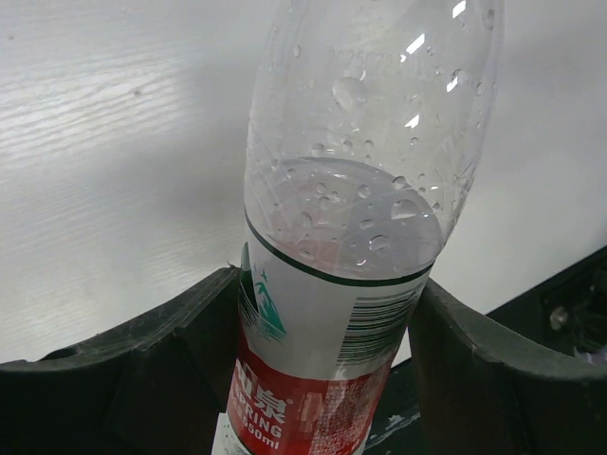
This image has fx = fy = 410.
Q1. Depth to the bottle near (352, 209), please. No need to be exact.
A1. 10cm

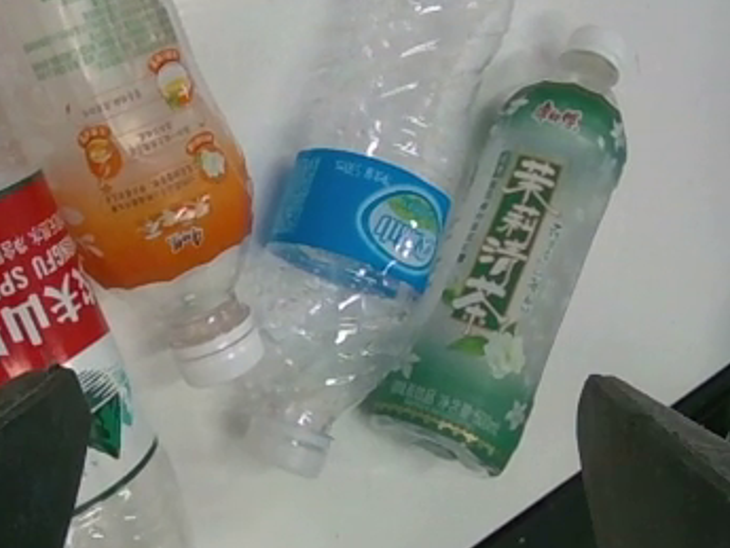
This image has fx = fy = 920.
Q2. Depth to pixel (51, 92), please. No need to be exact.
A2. 27cm

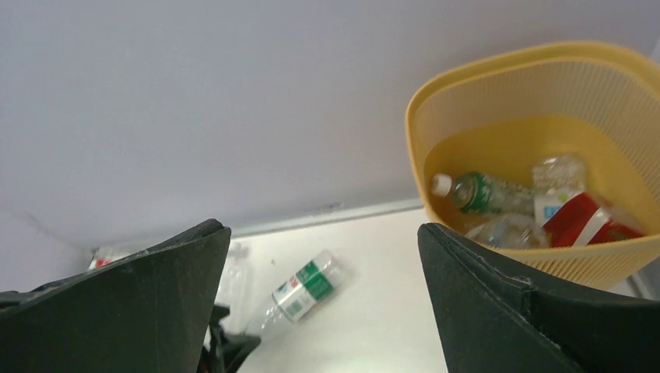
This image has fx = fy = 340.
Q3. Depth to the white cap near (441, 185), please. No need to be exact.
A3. 49cm

